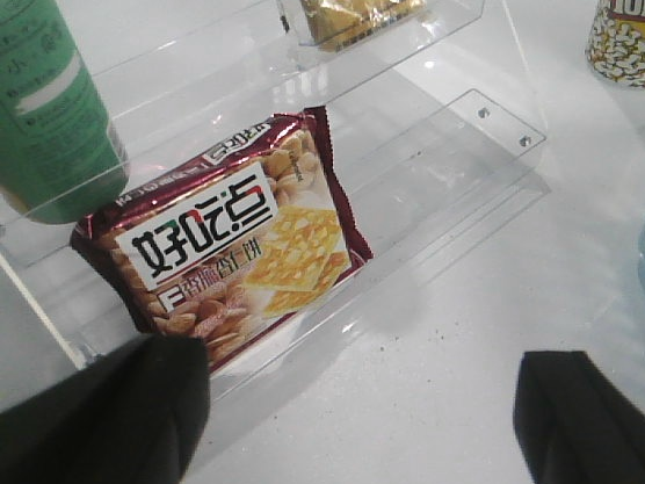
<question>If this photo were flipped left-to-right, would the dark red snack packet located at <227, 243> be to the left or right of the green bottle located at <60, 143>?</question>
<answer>left</answer>
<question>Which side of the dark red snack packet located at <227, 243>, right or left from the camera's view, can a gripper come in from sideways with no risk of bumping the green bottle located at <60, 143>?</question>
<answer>right</answer>
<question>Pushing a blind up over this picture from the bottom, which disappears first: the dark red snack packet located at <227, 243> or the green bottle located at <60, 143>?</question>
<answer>the dark red snack packet</answer>
